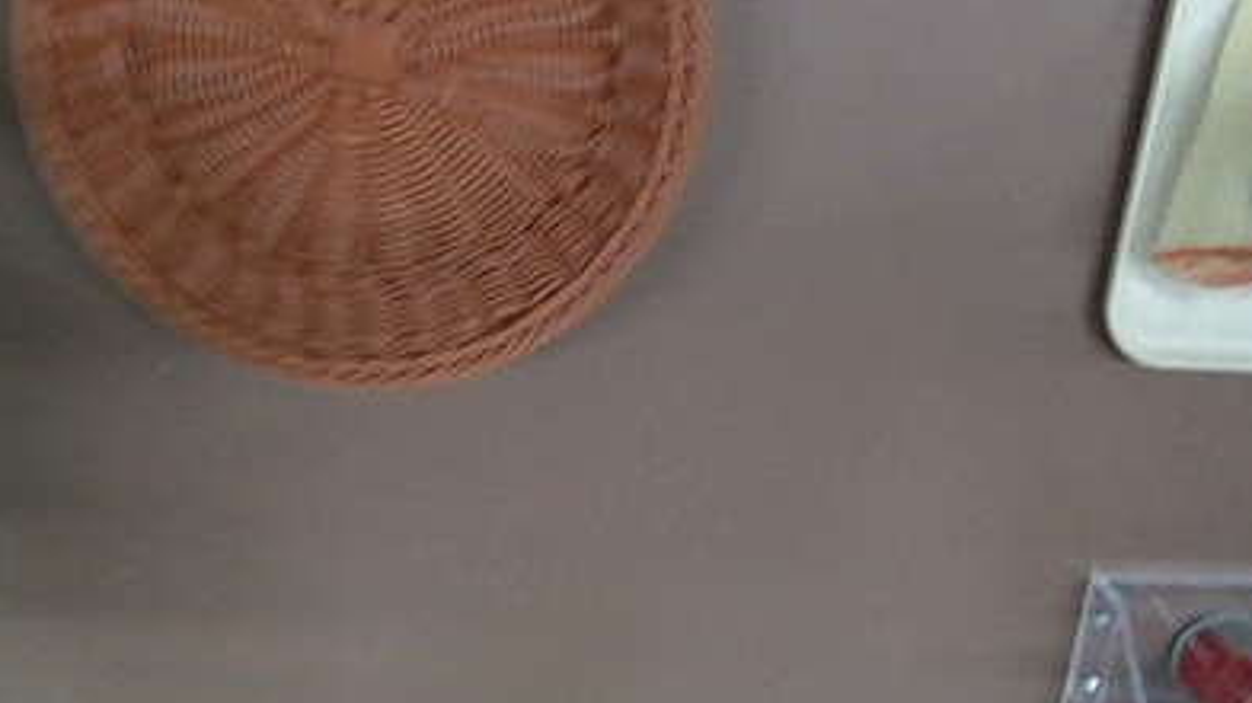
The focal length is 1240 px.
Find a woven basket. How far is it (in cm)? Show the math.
Pixel: (365, 4)
Endpoints: (14, 38), (707, 38)
Size in pixels = 707 - 14 = 693 px
Real size ≈ 29.3 cm
Distance from the camera = focal length × real size / size in pixels = 1240 × 29.3 / 693 = 52.4 cm
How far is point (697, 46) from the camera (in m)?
0.521
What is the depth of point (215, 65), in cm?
56.9
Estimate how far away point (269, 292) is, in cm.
58.7
